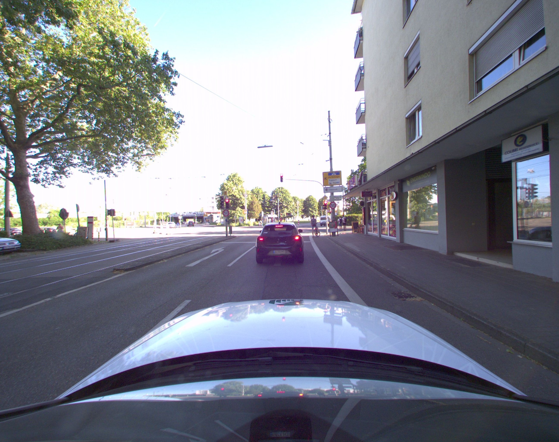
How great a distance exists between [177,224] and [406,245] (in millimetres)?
48807

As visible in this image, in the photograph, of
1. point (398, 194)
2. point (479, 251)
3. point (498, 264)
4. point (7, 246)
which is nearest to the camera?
point (498, 264)

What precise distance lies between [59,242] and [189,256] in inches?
474

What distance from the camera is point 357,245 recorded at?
33.7ft

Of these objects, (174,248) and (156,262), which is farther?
(174,248)

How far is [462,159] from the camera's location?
22.9ft

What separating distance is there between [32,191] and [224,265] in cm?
1778

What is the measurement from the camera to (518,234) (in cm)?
513

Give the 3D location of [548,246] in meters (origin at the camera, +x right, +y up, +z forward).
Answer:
(5.20, -0.52, 4.10)

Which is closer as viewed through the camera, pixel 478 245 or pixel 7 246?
pixel 478 245

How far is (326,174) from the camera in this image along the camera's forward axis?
17.6 metres

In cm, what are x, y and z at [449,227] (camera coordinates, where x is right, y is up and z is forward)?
(558, -24, 704)

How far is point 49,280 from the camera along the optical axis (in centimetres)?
559

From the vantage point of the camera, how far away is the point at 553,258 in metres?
4.01

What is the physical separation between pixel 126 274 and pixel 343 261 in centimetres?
681

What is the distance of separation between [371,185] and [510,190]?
739 cm

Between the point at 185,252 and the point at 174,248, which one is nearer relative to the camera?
the point at 185,252

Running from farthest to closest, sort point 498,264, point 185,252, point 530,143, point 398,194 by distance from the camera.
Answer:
point 398,194
point 185,252
point 498,264
point 530,143

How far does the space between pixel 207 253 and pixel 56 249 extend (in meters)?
11.9

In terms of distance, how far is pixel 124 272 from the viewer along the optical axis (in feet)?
20.5

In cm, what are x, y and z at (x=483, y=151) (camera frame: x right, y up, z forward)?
(659, 222, 689)

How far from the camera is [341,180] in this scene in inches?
684

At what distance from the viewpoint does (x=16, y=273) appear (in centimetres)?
647
